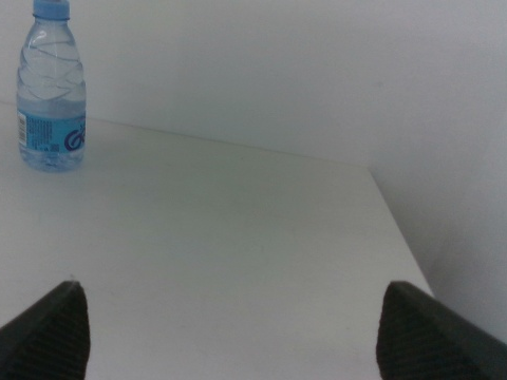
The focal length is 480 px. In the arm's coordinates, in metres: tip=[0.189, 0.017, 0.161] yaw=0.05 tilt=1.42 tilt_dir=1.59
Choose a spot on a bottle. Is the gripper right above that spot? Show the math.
Bottle: pixel (51, 83)
Going straight down, the gripper lands: below the picture
Offset right in the picture ≈ -0.148 m
Offset up in the picture ≈ 0.361 m
Picture right, in the arm's axes = (cos(yaw), sin(yaw)) = (cos(0.05), sin(0.05)) = (0.999, 0.050)
Picture up, in the arm's axes = (-sin(yaw), cos(yaw)) = (-0.050, 0.999)
Move = offset right × picture right + offset up × picture up = -0.148 × (0.999, 0.050) + 0.361 × (-0.050, 0.999) = (-0.166, 0.353) m
New position = tip + move = (0.189, 0.017) + (-0.166, 0.353) = (0.023, 0.370) m
Length of the move = √((-0.166)² + 0.353²) = 0.390 m
Lined up (within 0.02 m)? 0.390 ≥ 0.02, so no
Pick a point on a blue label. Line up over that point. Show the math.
Blue label: pixel (48, 135)
Going straight down, the gripper lands: below the picture
Offset right in the picture ≈ -0.148 m
Offset up in the picture ≈ 0.358 m
Picture right, in the arm's axes = (cos(yaw), sin(yaw)) = (cos(0.05), sin(0.05)) = (0.999, 0.050)
Picture up, in the arm's axes = (-sin(yaw), cos(yaw)) = (-0.050, 0.999)
Move = offset right × picture right + offset up × picture up = -0.148 × (0.999, 0.050) + 0.358 × (-0.050, 0.999) = (-0.166, 0.350) m
New position = tip + move = (0.189, 0.017) + (-0.166, 0.350) = (0.023, 0.367) m
Length of the move = √((-0.166)² + 0.350²) = 0.387 m
Lined up to begin with (within 0.02 m)? 0.387 ≥ 0.02, so no
